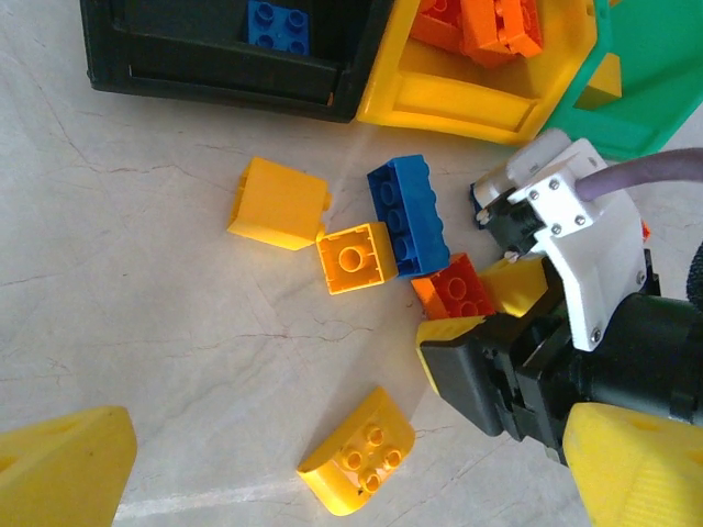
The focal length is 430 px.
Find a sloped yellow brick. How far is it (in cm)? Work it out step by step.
Pixel: (358, 451)
Edges: (318, 497), (402, 414)
Apparent span = √((402 − 318)² + (497 − 414)²) = 118 px
Actual span ≈ 6.1 cm
Depth = focal length × actual span ÷ apparent span = 430 × 6.1 ÷ 118 = 22.2 cm
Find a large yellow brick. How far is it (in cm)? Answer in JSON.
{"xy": [278, 203], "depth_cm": 20.0}
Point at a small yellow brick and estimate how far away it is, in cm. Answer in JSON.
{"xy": [355, 258], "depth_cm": 22.9}
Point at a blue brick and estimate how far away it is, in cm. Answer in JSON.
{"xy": [409, 215], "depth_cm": 22.9}
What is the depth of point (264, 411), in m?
0.220
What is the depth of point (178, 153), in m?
0.214
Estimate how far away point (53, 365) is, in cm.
18.5
